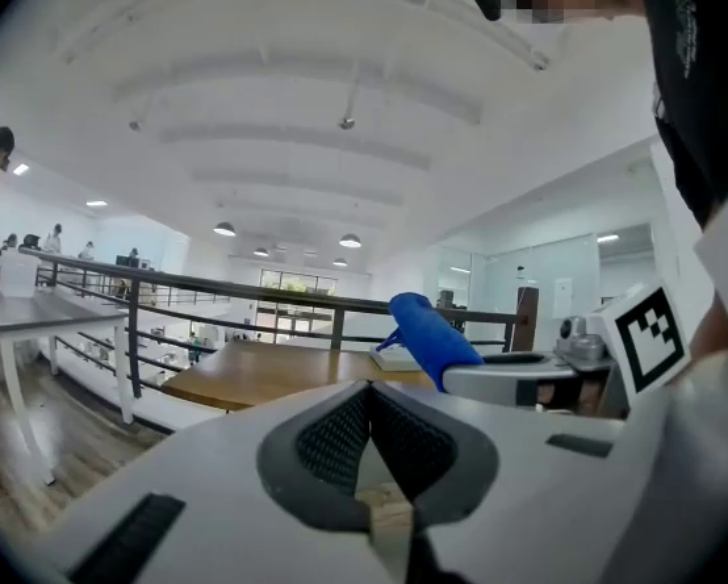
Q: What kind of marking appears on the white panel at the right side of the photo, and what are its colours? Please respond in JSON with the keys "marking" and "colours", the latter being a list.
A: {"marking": "square fiducial marker", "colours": ["black", "white"]}
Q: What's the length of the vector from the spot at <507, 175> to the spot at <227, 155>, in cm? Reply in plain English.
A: Just about 451 cm.
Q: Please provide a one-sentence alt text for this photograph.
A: A wide-angle view from a gripper shows a wooden table beside a dark railing in a bright, white, high-ceilinged interior.
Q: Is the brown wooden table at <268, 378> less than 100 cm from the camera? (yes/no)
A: yes
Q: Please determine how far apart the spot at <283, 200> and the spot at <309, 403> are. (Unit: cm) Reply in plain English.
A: Around 529 cm, point to point.
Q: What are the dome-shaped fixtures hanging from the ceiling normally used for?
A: Lighting the room.
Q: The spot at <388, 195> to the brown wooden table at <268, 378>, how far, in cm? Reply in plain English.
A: 438 cm or so.
